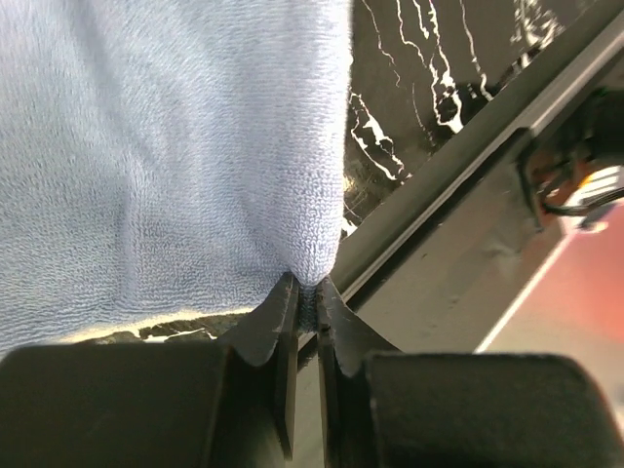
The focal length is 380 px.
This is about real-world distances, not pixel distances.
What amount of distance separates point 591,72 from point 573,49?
0.030 meters

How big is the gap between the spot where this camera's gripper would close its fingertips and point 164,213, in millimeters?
64

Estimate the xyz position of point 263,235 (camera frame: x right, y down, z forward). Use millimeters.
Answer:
(-19, -1, 149)

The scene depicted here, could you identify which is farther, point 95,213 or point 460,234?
point 460,234

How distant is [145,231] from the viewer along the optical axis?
0.490ft

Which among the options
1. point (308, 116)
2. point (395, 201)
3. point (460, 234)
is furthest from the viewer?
point (460, 234)

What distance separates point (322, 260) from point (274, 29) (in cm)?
8.4

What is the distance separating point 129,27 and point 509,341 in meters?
0.352

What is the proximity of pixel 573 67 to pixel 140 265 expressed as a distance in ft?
1.163

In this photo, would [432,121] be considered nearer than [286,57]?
No

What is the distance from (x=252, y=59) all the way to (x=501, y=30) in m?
0.204

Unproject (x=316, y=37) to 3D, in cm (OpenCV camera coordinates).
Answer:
(0.1, -6.9, 13.1)

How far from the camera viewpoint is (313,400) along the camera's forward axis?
228 mm

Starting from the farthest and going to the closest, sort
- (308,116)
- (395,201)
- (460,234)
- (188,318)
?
(460,234), (395,201), (188,318), (308,116)

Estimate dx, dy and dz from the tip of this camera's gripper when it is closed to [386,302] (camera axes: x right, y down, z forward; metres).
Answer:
(0.049, 0.023, 0.096)

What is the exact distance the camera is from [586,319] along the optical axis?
40.9 centimetres

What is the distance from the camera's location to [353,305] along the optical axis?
9.19 inches

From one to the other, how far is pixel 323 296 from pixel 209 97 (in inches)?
3.55

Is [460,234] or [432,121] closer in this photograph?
[432,121]

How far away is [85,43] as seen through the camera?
13.1cm

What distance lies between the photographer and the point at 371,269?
0.778ft

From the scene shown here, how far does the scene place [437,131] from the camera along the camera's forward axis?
241 mm

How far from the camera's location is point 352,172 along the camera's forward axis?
0.213 meters

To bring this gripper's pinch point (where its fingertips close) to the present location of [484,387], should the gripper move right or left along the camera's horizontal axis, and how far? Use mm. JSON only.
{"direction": "right", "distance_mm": 16}

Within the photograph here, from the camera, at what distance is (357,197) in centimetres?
21.8

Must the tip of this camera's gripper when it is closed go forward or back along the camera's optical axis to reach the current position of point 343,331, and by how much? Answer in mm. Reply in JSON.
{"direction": "back", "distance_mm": 60}

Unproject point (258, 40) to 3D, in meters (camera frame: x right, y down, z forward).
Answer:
(-0.020, -0.072, 0.138)
